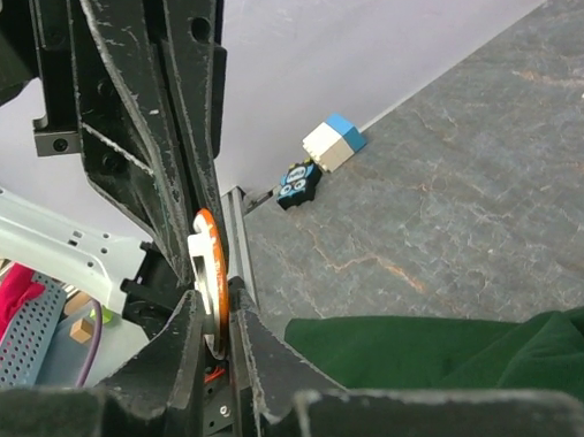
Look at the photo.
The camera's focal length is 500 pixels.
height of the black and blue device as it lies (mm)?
18mm.
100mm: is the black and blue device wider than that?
No.
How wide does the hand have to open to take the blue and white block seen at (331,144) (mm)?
65mm.
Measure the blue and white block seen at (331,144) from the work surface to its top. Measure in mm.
31mm.
